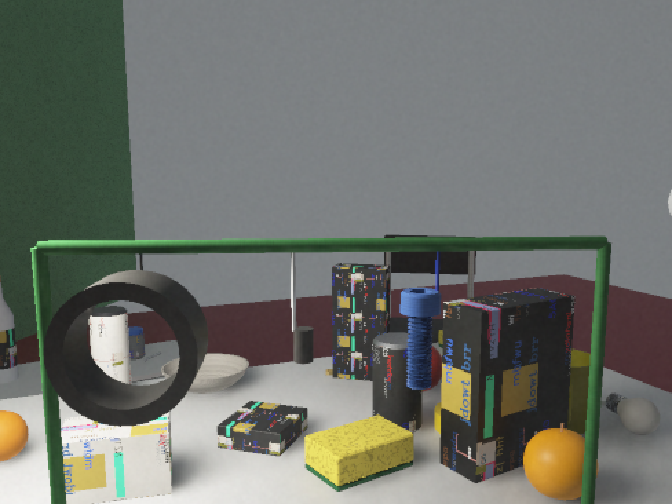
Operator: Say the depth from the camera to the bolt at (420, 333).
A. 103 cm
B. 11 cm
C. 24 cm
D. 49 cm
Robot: D
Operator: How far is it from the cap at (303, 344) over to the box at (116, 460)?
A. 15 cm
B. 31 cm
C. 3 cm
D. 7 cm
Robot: B
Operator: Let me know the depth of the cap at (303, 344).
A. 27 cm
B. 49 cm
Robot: B
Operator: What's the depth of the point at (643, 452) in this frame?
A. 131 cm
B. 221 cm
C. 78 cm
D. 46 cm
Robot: C
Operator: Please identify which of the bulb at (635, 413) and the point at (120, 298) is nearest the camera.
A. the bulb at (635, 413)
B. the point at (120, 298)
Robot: B
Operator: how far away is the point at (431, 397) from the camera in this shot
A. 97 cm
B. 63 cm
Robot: A
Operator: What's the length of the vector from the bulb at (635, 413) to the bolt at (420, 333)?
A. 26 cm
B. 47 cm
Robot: B
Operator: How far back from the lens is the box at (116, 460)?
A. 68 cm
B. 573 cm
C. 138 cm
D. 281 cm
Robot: A
